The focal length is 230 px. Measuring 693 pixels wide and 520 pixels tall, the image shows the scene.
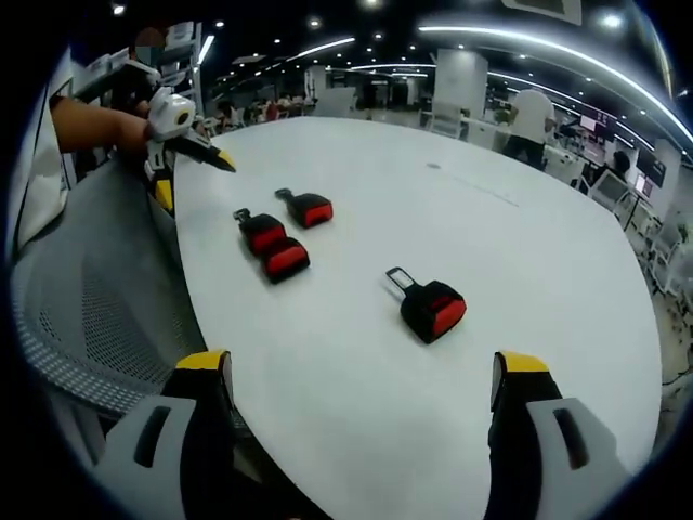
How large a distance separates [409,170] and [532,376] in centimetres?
58.9

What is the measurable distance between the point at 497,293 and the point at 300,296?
24.4 centimetres

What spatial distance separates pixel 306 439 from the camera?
0.133 meters

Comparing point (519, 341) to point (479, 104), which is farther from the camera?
point (479, 104)

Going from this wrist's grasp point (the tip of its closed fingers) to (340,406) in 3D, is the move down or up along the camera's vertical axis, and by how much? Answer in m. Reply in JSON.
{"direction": "down", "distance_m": 0.056}

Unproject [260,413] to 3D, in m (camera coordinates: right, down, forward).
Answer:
(-0.076, 0.126, 0.145)

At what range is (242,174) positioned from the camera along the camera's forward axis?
552mm

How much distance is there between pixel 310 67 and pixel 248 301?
6.629 m

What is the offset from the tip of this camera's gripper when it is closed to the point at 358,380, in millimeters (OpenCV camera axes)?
(1, 41, 50)

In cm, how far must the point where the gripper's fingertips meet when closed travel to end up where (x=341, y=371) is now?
6.8

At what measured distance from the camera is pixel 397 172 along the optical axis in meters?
0.554

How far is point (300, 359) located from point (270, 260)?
114 mm

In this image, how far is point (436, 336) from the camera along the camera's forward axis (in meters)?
0.196

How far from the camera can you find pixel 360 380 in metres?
0.175

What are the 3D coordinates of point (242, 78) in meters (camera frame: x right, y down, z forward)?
(-2.800, -4.540, 3.909)

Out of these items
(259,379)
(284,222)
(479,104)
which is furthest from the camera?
(479,104)

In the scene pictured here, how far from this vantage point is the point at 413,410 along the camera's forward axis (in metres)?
0.153

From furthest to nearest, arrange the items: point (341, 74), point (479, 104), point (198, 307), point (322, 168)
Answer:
point (341, 74), point (479, 104), point (322, 168), point (198, 307)

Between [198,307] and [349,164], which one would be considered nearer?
[198,307]

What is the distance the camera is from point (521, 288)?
25.7cm

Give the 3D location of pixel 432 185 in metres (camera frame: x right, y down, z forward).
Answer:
(0.191, -0.178, 0.514)

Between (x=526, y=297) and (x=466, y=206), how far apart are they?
0.260 metres

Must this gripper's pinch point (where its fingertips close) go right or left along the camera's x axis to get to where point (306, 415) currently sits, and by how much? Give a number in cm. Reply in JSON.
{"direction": "left", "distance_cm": 4.1}

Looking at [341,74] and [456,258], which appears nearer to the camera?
[456,258]

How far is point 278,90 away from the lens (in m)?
4.394

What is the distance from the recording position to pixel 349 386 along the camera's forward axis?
0.561 feet

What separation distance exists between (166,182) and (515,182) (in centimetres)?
97.0
